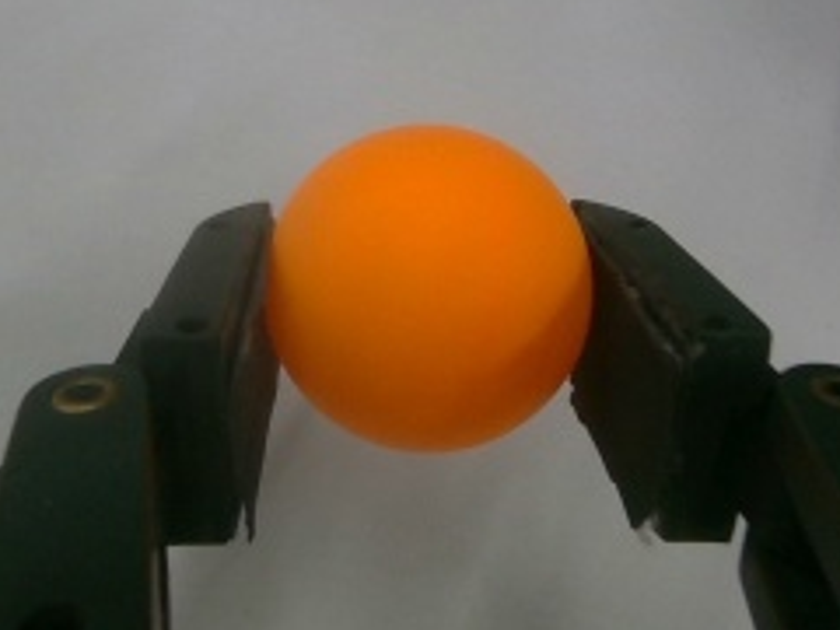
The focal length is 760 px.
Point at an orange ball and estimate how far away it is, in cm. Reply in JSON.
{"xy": [432, 278], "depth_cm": 7.5}
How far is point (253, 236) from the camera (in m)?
0.093
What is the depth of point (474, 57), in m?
0.197
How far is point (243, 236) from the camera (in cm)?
9.3
